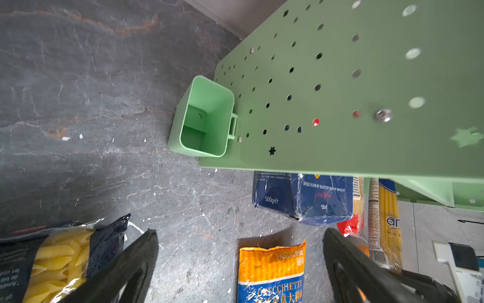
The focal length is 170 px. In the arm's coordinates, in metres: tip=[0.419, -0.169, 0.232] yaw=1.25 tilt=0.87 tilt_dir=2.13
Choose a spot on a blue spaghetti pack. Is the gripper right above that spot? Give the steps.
Blue spaghetti pack: pixel (313, 199)
Going straight down, the gripper lands at: (156, 199)
Offset right in the picture ~ 0.127 m
Offset up in the picture ~ 0.007 m
Picture right, in the arm's axes = (cos(yaw), sin(yaw)) = (cos(1.25), sin(1.25)) = (0.315, 0.949)
Picture up, in the arm's axes = (-sin(yaw), cos(yaw)) = (-0.949, 0.315)
Move = offset right * picture right + offset up * picture up = 0.127 * (0.315, 0.949) + 0.007 * (-0.949, 0.315) = (0.033, 0.123) m
Goal = tip + move = (0.419, -0.169) + (0.033, 0.123) = (0.452, -0.046) m
Length of the move = sqrt(0.033**2 + 0.123**2) = 0.127 m
Lined up (within 0.02 m)? 0.127 >= 0.02, so no
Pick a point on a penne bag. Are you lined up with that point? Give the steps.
Penne bag: pixel (49, 258)
Going straight down, the gripper lands at: (156, 199)
Offset right in the picture ~ -0.095 m
Offset up in the picture ~ -0.031 m
Picture right, in the arm's axes = (cos(yaw), sin(yaw)) = (cos(1.25), sin(1.25)) = (0.315, 0.949)
Picture up, in the arm's axes = (-sin(yaw), cos(yaw)) = (-0.949, 0.315)
Move = offset right * picture right + offset up * picture up = -0.095 * (0.315, 0.949) + (-0.031) * (-0.949, 0.315) = (-0.001, -0.100) m
Goal = tip + move = (0.419, -0.169) + (-0.001, -0.100) = (0.418, -0.269) m
Length of the move = sqrt((-0.001)**2 + (-0.100)**2) = 0.100 m
Lined up (within 0.02 m)? 0.100 >= 0.02, so no
